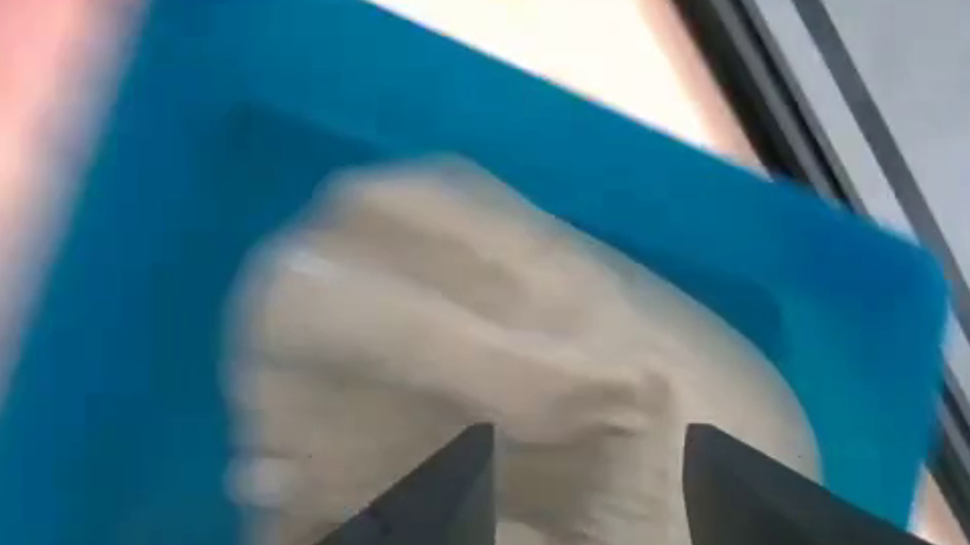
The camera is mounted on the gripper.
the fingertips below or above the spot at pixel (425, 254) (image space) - below
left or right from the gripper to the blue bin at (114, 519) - left
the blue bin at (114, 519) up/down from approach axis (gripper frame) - down 6 cm
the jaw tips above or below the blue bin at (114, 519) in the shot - above
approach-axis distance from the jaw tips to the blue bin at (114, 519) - 6 cm
